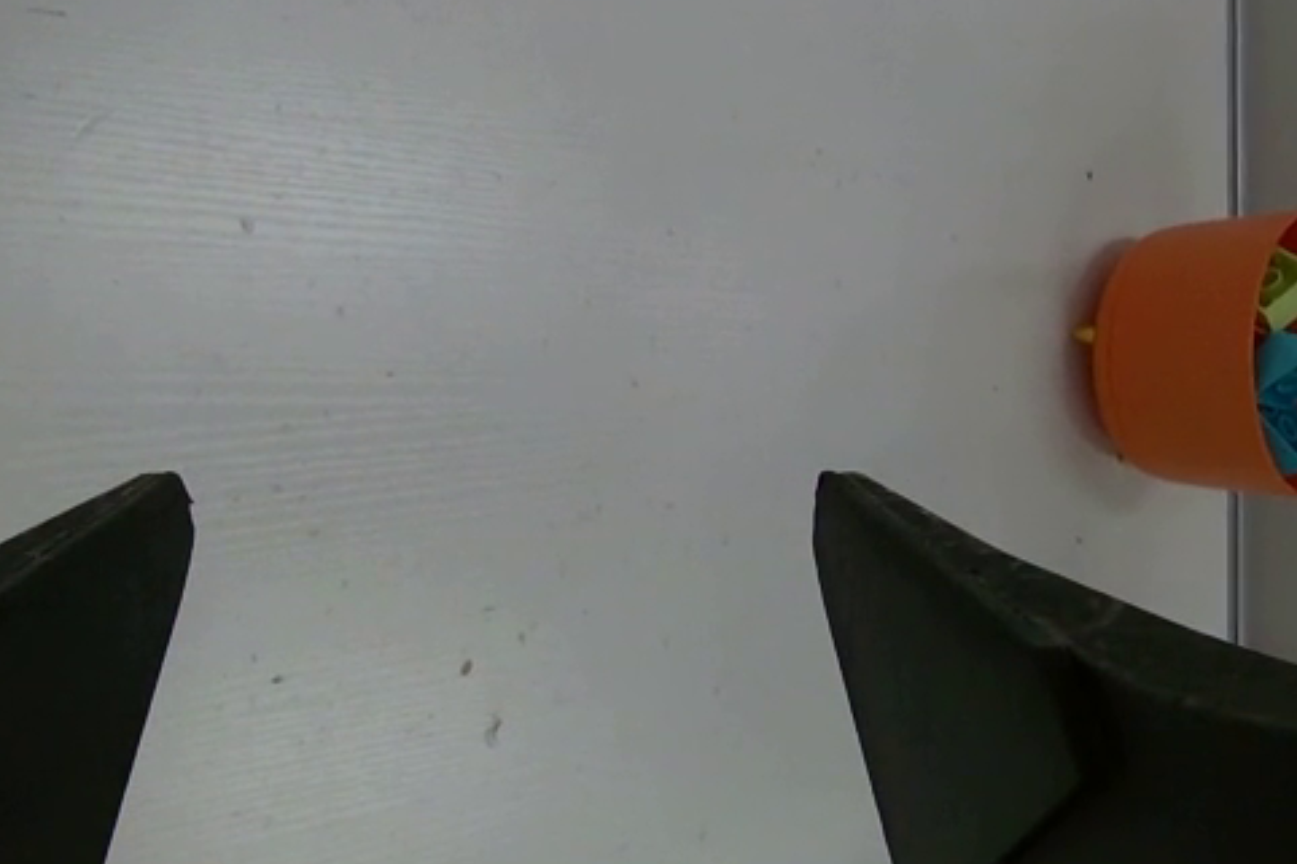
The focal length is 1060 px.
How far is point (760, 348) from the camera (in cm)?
46.0
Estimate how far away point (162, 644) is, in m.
0.143
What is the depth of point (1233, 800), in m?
0.061
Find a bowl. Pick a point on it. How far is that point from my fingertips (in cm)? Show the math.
Where the fingertips would meet: at (493, 496), depth ≈ 14.9 cm
Bowl: at (1179, 367), depth ≈ 53.2 cm
Ahead = object depth - fingertip depth = 53.2 - 14.9 = 38.3 cm
Right of the fingertips ≈ 33.5 cm
Down from the fingertips ≈ -2.3 cm
Straight-line distance = √(ahead² + right² + down²) = √(38.3² + 33.5² + (-2.3)²) = 50.9 cm
